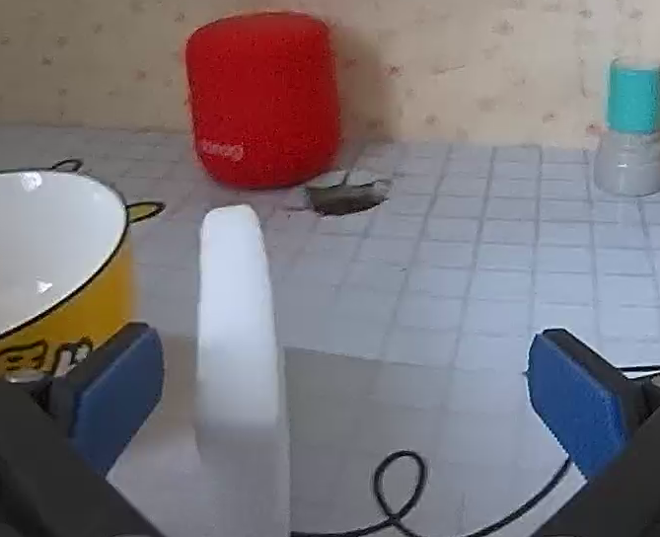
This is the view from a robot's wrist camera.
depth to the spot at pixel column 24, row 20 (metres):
0.446
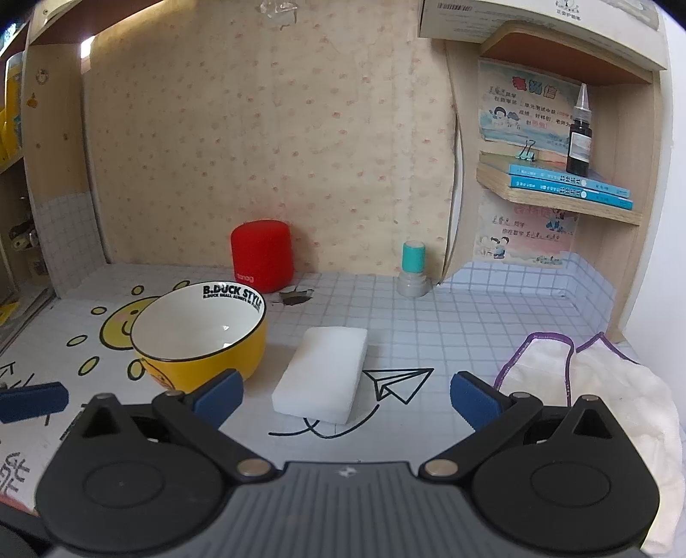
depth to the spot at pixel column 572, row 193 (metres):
0.217
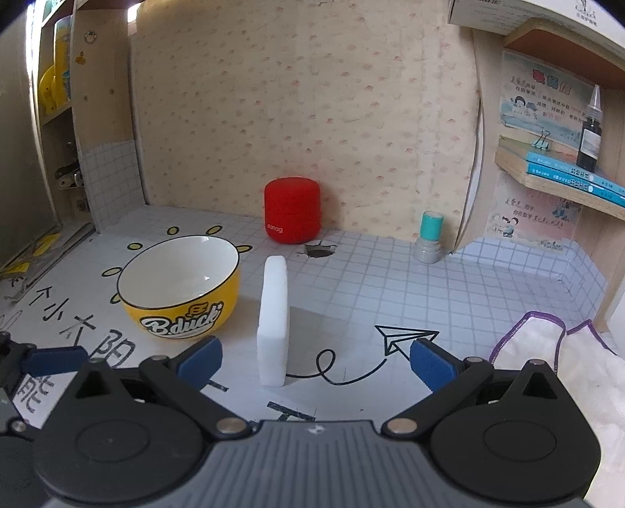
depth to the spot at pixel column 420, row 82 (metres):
0.286
